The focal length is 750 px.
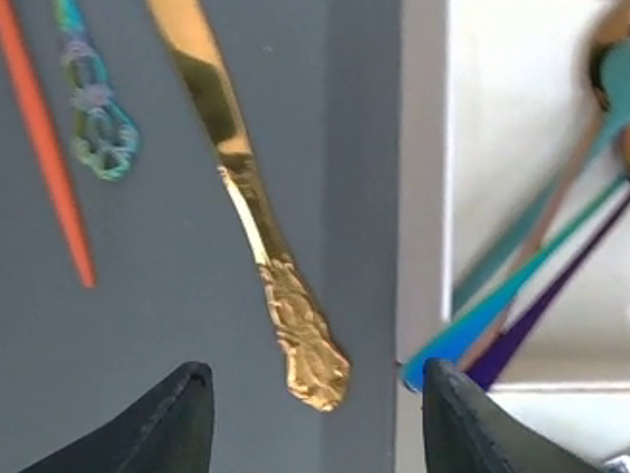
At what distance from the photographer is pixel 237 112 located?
1.037 feet

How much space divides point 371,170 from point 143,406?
22.2cm

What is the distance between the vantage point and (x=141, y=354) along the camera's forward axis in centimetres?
30.8

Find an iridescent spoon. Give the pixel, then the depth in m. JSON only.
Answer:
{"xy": [70, 50], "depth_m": 0.307}

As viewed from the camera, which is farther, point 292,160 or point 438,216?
point 292,160

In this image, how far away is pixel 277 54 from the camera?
1.051ft

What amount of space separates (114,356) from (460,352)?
14.4 centimetres

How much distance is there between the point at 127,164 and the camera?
1.012 feet

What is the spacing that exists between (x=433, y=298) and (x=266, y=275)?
0.249ft

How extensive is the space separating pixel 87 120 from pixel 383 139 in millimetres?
123

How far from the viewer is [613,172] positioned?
0.33 meters

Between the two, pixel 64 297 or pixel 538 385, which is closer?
pixel 538 385

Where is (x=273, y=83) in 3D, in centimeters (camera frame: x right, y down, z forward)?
(-1.7, -6.4, 32.0)

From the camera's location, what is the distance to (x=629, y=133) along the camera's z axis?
0.32 meters

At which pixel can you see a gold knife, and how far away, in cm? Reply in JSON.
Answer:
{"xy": [233, 147], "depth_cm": 31.6}

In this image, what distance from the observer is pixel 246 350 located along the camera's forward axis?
12.36 inches

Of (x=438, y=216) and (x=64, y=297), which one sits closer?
(x=438, y=216)

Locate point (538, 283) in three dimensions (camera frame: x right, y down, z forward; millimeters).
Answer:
(95, 20, 318)

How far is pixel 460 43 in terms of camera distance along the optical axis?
0.33 meters
